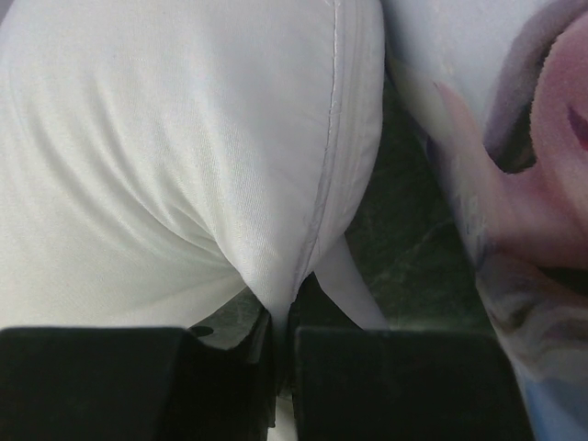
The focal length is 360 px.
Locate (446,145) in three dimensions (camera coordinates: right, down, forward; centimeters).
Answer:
(5.3, -2.7, 13.1)

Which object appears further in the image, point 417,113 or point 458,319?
point 458,319

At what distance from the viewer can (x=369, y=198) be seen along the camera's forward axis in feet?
1.007

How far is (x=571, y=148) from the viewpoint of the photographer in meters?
0.077

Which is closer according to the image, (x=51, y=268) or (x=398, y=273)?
(x=51, y=268)

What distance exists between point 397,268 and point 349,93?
199mm

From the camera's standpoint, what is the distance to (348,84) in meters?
0.131

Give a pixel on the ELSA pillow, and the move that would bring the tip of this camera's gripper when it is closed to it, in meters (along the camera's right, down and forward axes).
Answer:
(514, 165), offset (0.062, -0.033, -0.054)

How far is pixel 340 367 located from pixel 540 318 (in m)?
0.103

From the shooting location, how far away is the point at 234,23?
5.67 inches

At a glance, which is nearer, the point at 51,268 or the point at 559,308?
the point at 559,308

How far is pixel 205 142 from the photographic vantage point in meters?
0.136

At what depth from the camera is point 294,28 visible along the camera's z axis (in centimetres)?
13.5

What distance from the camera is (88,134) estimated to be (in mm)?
177

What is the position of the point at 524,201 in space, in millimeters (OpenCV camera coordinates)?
(60, -5, 97)

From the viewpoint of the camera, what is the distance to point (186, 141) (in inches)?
5.62

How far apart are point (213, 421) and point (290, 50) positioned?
0.413 feet

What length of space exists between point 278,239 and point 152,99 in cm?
9.5
